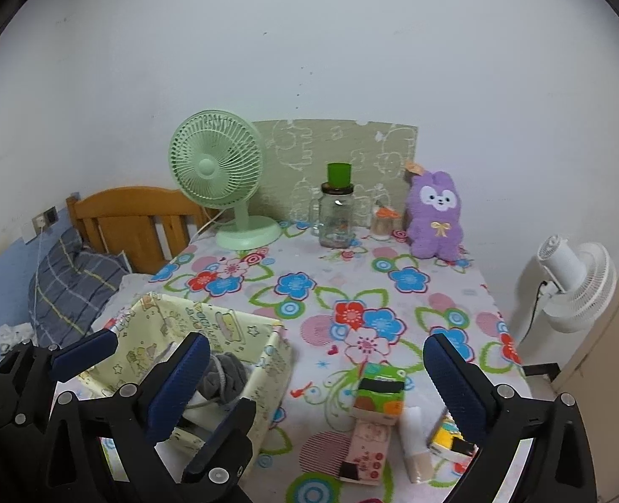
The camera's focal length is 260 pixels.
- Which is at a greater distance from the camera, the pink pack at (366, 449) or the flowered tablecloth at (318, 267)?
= flowered tablecloth
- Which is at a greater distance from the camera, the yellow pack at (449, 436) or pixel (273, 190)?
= pixel (273, 190)
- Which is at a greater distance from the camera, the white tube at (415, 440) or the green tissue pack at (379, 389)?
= green tissue pack
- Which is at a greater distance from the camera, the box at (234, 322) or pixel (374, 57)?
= pixel (374, 57)
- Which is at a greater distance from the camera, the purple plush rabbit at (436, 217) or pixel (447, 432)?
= purple plush rabbit at (436, 217)
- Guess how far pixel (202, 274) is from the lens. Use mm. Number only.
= 509
